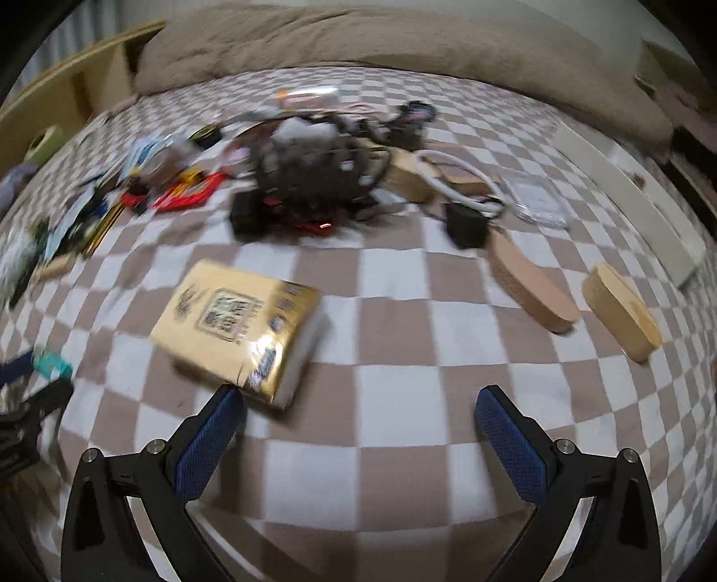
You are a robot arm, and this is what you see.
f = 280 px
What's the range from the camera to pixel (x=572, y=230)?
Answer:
Approx. 8.0 inches.
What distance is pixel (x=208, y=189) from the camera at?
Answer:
Approx. 8.0 inches.
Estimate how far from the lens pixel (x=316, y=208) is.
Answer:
Approx. 6.7 inches.
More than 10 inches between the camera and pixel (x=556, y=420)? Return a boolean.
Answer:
False
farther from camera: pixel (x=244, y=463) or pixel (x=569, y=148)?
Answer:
Pixel (x=569, y=148).
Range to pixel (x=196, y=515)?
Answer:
Approx. 3.2 inches.
